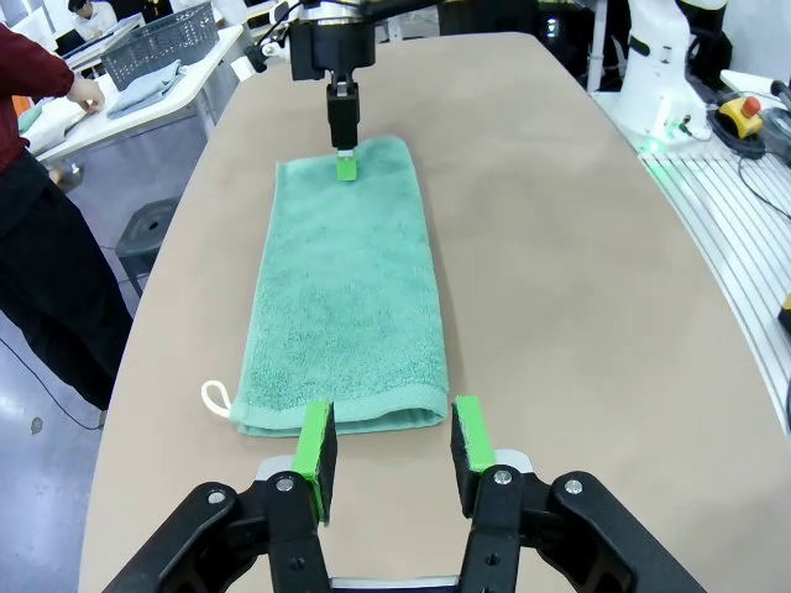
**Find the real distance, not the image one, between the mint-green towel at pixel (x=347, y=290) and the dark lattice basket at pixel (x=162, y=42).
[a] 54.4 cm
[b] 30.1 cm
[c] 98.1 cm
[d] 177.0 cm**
c

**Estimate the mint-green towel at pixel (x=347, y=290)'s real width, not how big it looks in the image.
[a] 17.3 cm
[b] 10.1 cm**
a

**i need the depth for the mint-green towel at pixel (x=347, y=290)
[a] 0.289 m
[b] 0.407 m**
b

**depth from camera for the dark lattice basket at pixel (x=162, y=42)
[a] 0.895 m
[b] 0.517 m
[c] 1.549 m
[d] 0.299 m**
a

